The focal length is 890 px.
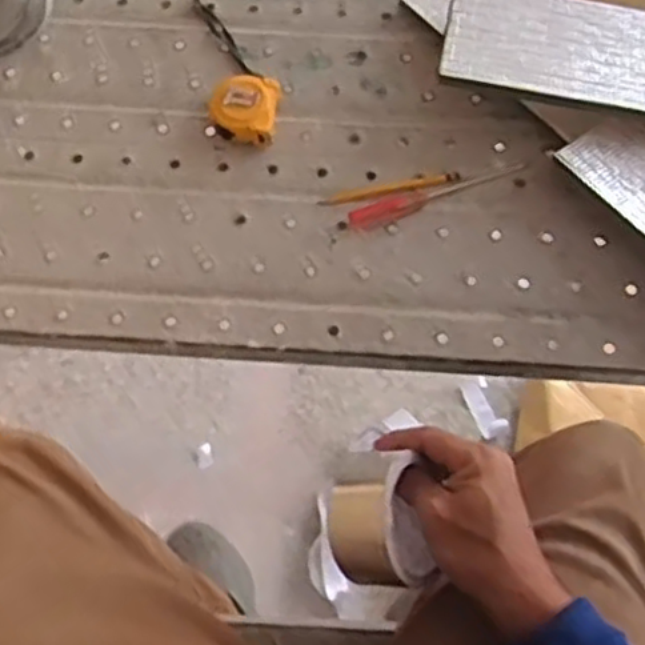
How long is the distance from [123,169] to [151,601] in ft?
1.412

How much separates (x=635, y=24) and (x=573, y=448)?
1.438 ft

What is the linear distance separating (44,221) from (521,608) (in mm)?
569

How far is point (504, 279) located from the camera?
832 mm

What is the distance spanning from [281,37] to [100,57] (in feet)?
0.651

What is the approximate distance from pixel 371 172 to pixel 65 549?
0.444 meters

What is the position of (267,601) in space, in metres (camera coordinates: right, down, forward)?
(-0.120, 0.605, 2.090)

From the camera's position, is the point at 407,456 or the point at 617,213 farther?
the point at 617,213

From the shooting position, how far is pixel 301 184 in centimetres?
88.1

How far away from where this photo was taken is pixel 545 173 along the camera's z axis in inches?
33.65

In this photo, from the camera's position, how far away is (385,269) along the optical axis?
2.772 feet

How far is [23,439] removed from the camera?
71.9 centimetres

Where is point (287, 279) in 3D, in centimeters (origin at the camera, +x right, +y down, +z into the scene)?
(-3.3, -4.4, 84.5)

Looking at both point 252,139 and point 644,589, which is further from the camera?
point 252,139

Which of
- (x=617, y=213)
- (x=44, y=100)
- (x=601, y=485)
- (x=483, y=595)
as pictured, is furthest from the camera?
(x=44, y=100)

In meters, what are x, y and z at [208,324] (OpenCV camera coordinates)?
(-0.104, -0.002, 0.830)

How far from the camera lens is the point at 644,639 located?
628 millimetres

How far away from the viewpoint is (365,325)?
32.21 inches

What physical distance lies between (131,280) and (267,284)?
0.424ft

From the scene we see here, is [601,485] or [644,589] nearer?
[644,589]

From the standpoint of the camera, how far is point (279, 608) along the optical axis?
2081 millimetres

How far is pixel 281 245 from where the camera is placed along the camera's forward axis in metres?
0.856

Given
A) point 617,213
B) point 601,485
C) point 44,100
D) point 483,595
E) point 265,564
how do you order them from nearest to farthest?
point 483,595, point 601,485, point 617,213, point 44,100, point 265,564
